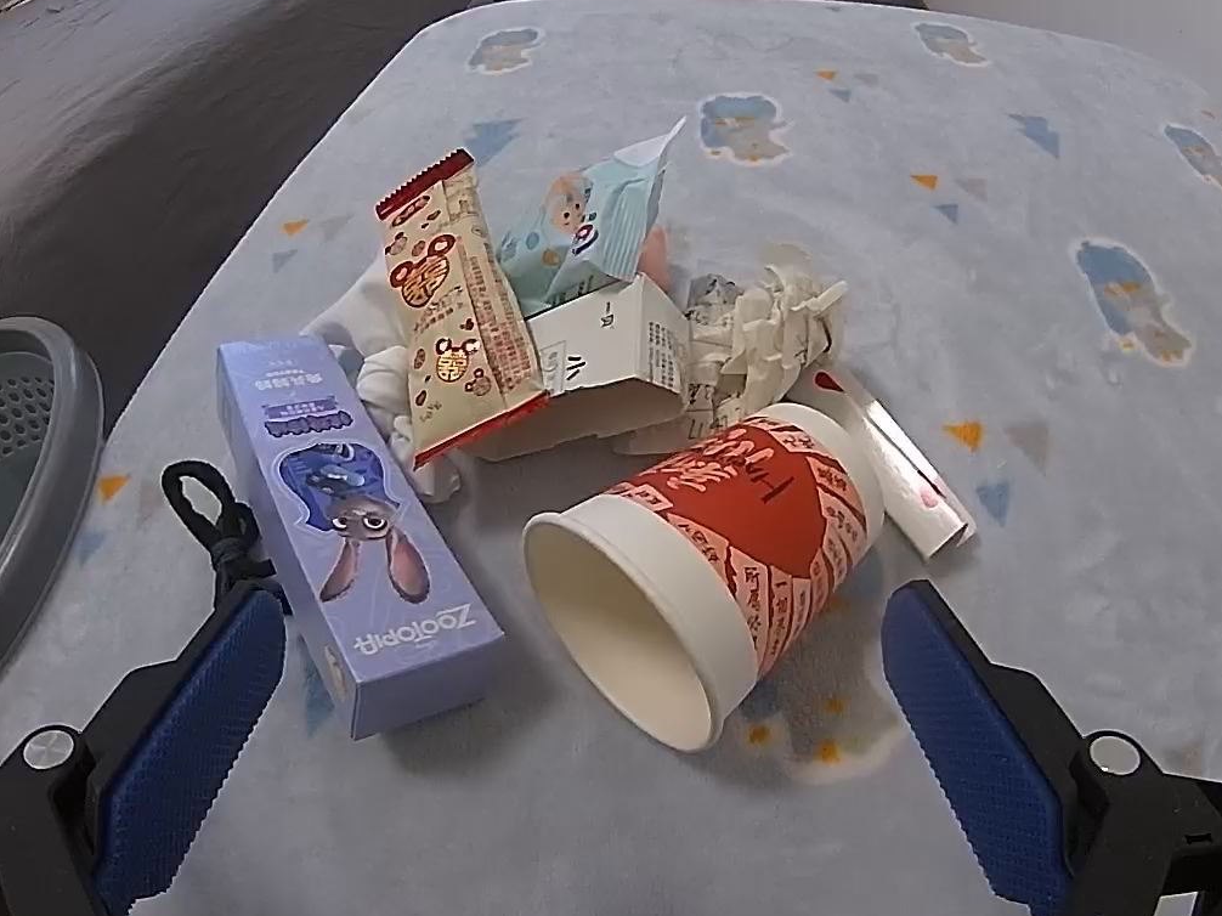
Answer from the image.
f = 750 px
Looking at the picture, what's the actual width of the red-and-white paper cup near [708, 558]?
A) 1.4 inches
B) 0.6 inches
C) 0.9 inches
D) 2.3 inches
D)
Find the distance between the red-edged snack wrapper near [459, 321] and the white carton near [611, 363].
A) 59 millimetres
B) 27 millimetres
A)
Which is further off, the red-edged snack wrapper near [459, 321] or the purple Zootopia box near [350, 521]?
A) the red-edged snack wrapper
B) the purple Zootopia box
A)
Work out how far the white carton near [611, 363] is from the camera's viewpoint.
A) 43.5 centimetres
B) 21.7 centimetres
B)
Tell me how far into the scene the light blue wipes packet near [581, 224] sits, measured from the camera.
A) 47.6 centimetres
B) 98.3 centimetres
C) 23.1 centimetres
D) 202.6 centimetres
C)
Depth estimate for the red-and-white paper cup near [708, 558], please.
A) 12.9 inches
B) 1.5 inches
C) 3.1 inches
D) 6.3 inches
D)
